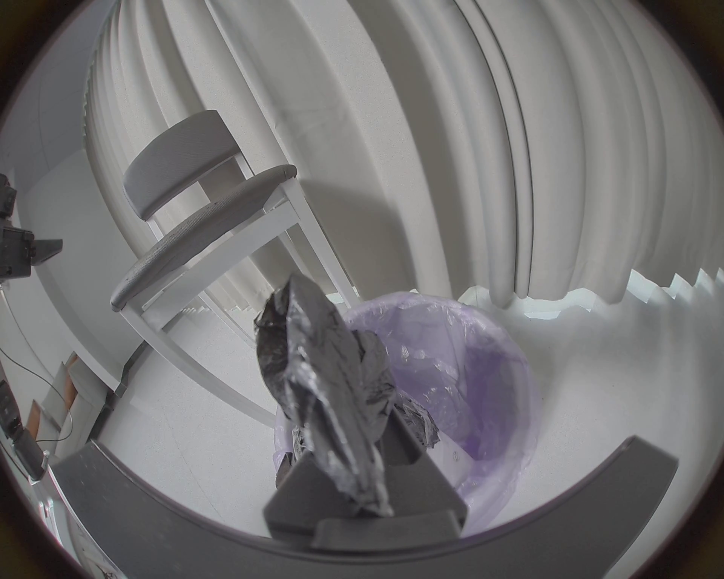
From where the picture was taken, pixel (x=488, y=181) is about 27.3 cm away.
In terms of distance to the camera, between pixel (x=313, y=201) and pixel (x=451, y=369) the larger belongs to pixel (x=313, y=201).
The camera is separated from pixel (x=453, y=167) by 31.9 cm.
